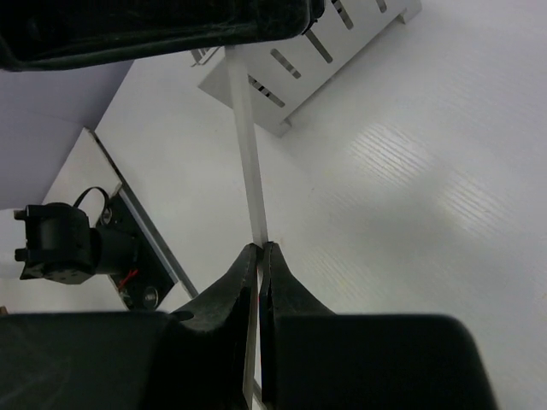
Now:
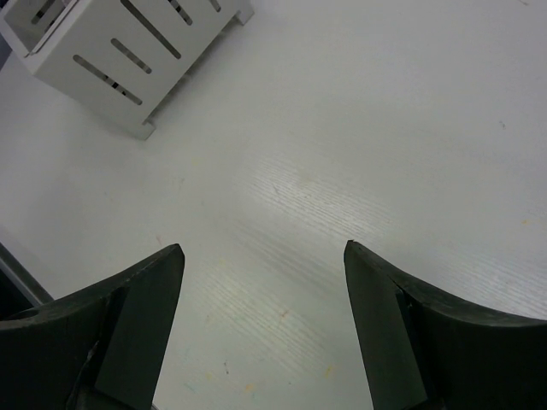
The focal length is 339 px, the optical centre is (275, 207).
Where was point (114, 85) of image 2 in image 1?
[261, 88]
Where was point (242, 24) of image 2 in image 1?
[404, 23]
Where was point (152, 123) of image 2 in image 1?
[289, 122]
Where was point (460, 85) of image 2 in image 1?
out of view
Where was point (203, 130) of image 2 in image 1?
[341, 140]
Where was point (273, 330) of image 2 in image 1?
hidden
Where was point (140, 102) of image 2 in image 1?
[283, 105]
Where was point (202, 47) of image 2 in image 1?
[355, 50]
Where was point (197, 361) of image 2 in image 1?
hidden
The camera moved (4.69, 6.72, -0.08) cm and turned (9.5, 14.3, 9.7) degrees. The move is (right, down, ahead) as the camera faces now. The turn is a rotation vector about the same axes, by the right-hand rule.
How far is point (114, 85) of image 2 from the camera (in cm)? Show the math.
Match in image 1: (261, 88)
Lens distortion: small
Corrected for the turn = (261, 88) rotated by (-9.5, -14.3, -9.7) degrees = (161, 155)
Disparity in y = 155 − 85 = 70 px
Pixels from centre = 155 − 207 = -52 px
Depth = (focal length × move down − pixels from centre × move ahead) / disparity = (339 × 6.72 − (-52) × (-0.08)) / 70 = (2278.08 − 4.16) / 70 = 2273.92 / 70 = 32.5 cm
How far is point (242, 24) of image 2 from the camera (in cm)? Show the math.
Match in image 1: (404, 23)
Lens distortion: small
Corrected for the turn = (404, 23) rotated by (-9.5, -14.3, -9.7) degrees = (284, 87)
Disparity in y = 87 − 24 = 63 px
Pixels from centre = 87 − 207 = -120 px
Depth = (focal length × move down − pixels from centre × move ahead) / disparity = (339 × 6.72 − (-120) × (-0.08)) / 63 = (2278.08 − 9.6) / 63 = 2268.48 / 63 = 36.0 cm
